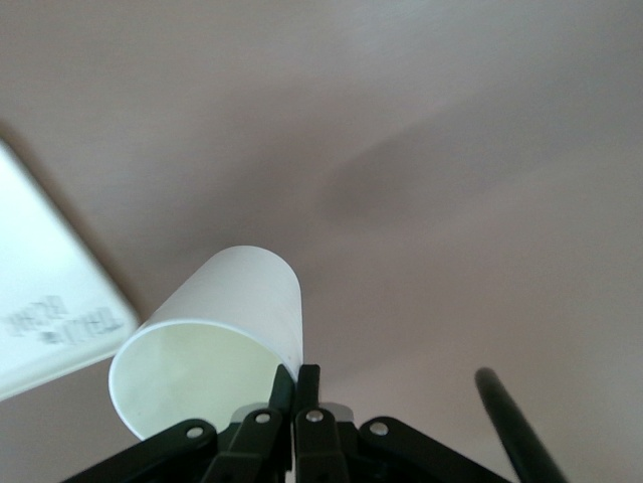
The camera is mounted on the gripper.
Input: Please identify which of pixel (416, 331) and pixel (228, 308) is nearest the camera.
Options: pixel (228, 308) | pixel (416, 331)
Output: pixel (228, 308)
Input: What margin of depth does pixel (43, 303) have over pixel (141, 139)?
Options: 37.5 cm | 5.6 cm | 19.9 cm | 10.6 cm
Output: 5.6 cm
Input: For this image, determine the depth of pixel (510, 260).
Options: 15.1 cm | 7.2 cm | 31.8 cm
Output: 31.8 cm
